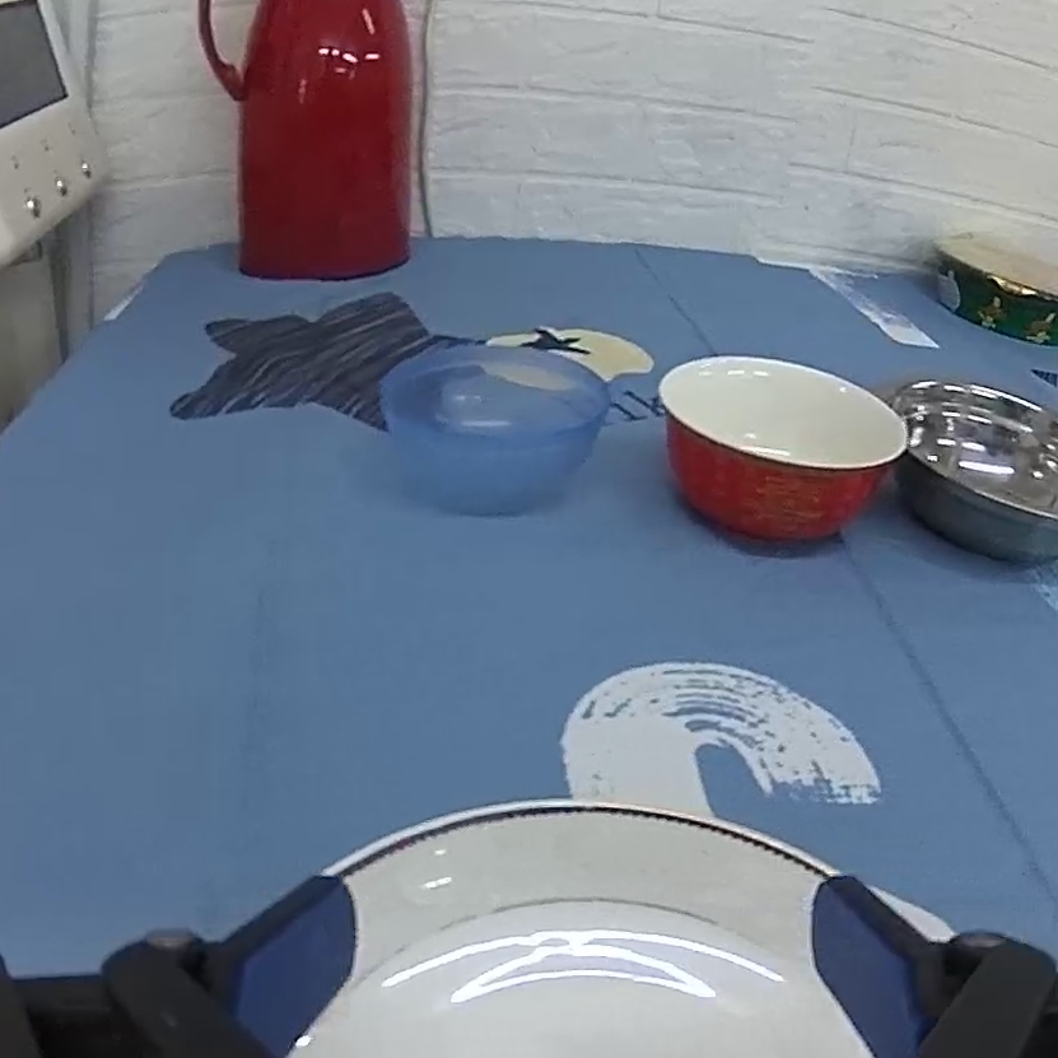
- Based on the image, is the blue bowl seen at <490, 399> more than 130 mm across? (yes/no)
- no
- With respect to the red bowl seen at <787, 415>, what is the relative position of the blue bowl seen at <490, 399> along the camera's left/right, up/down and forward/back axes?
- 141 mm left, 8 mm up and 1 mm back
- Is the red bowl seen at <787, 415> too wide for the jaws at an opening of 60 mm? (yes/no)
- yes
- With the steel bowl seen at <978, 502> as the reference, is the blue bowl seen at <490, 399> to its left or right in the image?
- left
